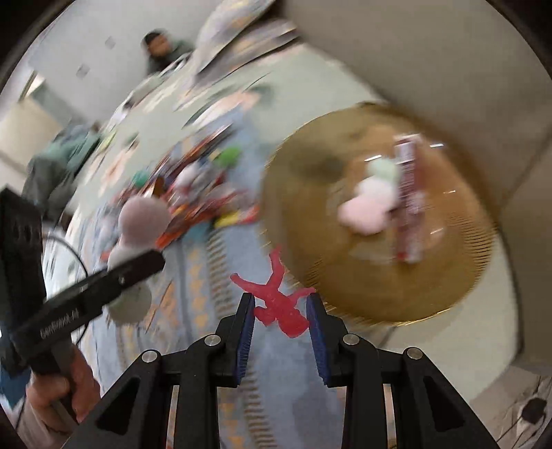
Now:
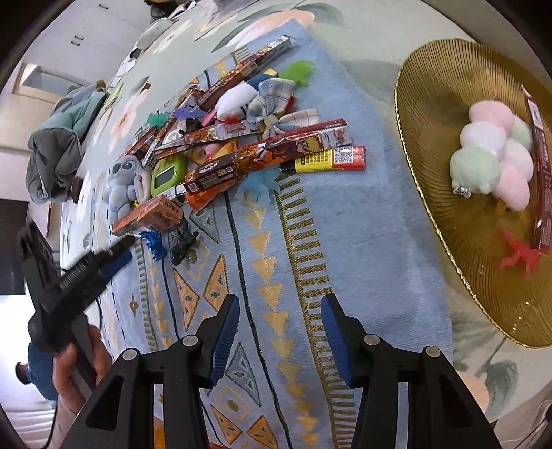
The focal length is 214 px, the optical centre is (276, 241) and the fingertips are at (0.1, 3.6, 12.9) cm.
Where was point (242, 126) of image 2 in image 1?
[189, 196]
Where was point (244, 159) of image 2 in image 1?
[187, 217]
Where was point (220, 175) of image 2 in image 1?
[173, 227]
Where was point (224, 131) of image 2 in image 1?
[179, 198]
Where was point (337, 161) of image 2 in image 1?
[242, 216]
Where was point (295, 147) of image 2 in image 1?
[218, 208]
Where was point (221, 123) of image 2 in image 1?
[178, 192]
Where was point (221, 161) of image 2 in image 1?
[174, 218]
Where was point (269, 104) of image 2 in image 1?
[206, 180]
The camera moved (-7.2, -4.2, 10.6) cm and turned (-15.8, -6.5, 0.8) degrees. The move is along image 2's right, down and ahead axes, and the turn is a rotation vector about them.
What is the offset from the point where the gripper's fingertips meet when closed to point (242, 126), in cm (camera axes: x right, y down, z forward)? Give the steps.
Same point in image 1: (189, 196)
Lens distortion: too large to triangulate
Depth ≈ 21.4 cm
Right of the camera ≈ -3.8 cm
Down from the camera ≈ -13.0 cm
Offset = (right, down, depth) − fingertips = (-3.8, -13.0, 21.4) − (0.1, 3.6, 12.9) = (-3.9, -16.6, 8.5) cm
Between the fingers? no
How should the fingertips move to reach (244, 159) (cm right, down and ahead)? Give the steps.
Same point in image 1: (187, 217)
Lens distortion: too large to triangulate
Depth ≈ 19.1 cm
Right of the camera ≈ -3.1 cm
Down from the camera ≈ -7.8 cm
Offset = (right, down, depth) − fingertips = (-3.1, -7.8, 19.1) − (0.1, 3.6, 12.9) = (-3.2, -11.4, 6.2) cm
Between the fingers? no
